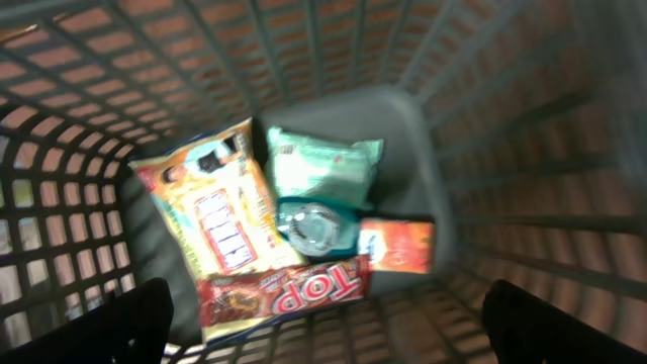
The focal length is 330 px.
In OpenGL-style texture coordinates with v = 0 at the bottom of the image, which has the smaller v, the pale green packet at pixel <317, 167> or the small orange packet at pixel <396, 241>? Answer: the small orange packet
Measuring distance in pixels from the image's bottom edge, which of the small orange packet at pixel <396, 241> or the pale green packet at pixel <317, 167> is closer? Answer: the small orange packet
